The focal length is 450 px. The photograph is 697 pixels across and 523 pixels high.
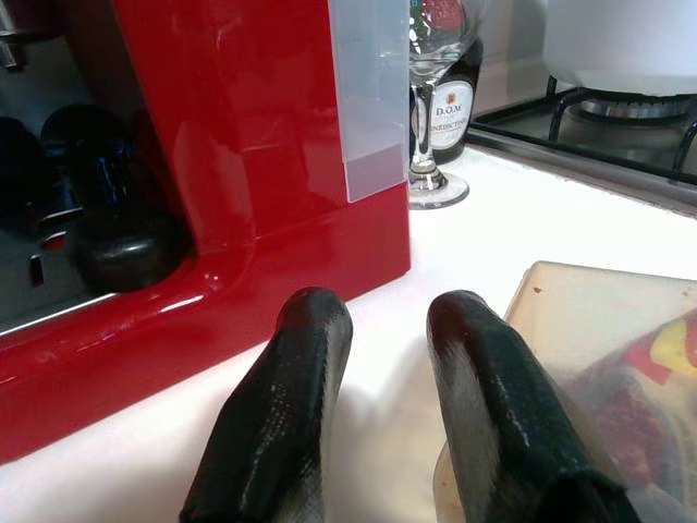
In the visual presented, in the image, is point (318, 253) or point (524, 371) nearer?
point (524, 371)

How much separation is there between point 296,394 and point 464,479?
0.04m

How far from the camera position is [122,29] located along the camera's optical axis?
12.8cm

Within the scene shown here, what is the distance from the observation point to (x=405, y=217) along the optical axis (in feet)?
0.73

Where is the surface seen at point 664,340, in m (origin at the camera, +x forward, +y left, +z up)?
(0.181, -0.130, -0.032)

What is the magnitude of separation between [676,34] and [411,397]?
12.54 inches

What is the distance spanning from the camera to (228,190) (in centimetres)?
16.3

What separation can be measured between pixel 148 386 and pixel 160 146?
0.310ft

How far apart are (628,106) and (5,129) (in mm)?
461

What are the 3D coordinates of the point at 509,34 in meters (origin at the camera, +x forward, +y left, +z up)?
(0.503, -0.182, 0.263)

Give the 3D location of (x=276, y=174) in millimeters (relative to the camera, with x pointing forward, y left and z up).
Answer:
(170, 29, 34)

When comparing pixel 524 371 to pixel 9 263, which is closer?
pixel 524 371

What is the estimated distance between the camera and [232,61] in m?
0.14

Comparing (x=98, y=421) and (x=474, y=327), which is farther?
(x=98, y=421)

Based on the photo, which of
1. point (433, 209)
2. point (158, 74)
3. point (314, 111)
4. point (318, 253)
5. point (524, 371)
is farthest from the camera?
point (433, 209)

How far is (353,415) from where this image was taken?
17.0 centimetres

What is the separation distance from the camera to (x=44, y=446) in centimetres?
16.4

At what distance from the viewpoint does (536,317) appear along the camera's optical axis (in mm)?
208

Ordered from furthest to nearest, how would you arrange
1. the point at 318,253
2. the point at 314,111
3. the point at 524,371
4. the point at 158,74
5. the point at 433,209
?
1. the point at 433,209
2. the point at 318,253
3. the point at 314,111
4. the point at 158,74
5. the point at 524,371

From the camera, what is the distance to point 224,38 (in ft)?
0.46

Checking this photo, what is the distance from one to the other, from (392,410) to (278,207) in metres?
0.09

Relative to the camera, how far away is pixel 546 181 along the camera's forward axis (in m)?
0.33
